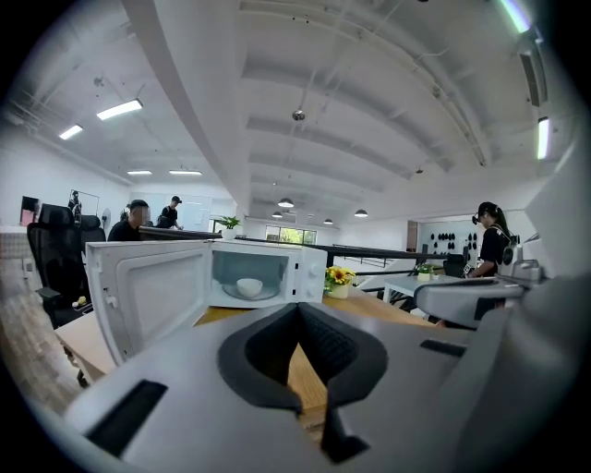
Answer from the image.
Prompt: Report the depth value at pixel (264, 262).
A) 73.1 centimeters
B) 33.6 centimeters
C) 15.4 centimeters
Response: A)

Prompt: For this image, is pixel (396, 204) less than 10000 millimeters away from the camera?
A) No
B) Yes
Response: B)

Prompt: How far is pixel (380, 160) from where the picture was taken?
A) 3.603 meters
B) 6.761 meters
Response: A)

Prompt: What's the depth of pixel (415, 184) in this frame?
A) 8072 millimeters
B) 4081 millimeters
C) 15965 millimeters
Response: B)

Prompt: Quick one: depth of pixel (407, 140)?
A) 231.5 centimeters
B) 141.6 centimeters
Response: A)

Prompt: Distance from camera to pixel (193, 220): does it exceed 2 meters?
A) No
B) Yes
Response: B)

